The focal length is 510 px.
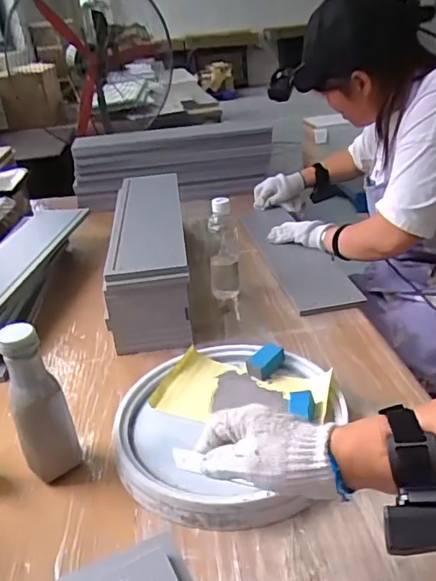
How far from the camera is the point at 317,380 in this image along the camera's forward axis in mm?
721

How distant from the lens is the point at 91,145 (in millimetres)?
1571

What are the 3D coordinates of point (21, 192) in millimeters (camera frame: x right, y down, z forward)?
(-636, -316, 1698)

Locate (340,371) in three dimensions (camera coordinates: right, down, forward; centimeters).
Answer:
(18.5, 12.3, 76.3)

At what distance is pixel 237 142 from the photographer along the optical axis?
1.636m

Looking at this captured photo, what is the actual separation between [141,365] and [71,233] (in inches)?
26.23

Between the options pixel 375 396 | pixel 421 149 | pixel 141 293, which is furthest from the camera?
pixel 421 149

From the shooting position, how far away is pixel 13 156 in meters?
2.510

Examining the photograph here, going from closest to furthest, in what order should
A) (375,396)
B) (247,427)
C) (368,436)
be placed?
1. (368,436)
2. (247,427)
3. (375,396)

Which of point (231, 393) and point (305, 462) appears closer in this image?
point (305, 462)

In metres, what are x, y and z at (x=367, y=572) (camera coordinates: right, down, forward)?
(0.145, 0.274, 0.482)

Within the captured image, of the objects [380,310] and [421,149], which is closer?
[421,149]

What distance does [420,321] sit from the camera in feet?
3.302

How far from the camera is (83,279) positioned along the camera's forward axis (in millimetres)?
1355

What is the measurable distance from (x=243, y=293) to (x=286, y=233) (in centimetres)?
27.0

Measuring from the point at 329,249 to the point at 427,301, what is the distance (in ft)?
0.810

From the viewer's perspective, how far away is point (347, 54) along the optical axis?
3.061 ft

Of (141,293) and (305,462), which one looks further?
(141,293)

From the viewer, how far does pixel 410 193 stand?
0.943 meters

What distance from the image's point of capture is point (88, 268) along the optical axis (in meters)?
1.416

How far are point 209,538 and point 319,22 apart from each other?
0.985 metres

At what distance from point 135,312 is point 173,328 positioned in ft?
0.228

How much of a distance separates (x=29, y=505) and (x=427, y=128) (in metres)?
0.870
